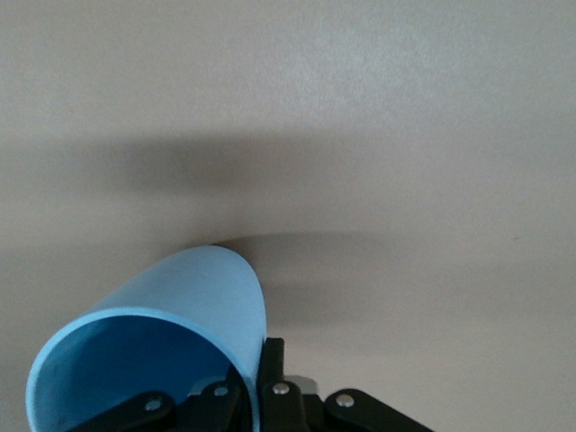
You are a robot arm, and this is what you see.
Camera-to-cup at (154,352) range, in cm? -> 18.4 centimeters.
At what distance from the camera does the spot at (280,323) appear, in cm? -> About 23.3 centimeters.
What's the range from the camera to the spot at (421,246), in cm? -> The spot at (421,246) sits about 21.9 centimeters away.
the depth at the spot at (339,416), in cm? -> About 10.3 centimeters from the camera.
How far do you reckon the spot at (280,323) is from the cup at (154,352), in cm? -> Roughly 7.7 centimeters.
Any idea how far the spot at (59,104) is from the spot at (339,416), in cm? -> I'd say 20.2 centimeters.
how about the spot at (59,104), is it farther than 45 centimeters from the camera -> No.
